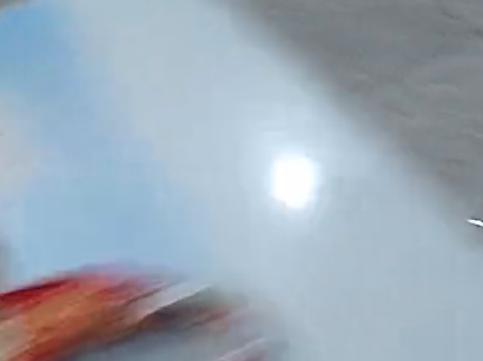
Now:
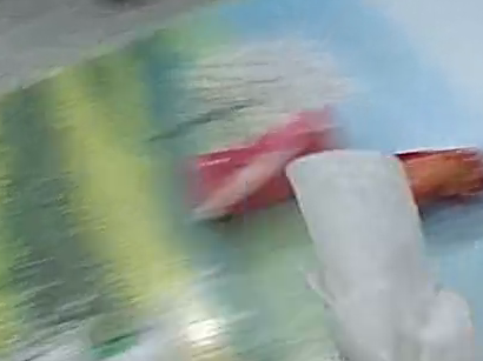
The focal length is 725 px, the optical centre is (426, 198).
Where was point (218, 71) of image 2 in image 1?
out of view
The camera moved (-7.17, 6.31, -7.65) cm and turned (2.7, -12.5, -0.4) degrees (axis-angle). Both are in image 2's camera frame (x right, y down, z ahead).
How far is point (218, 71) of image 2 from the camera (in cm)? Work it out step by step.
In image 1: out of view, so can't triangulate
Estimated depth ≈ 43.9 cm
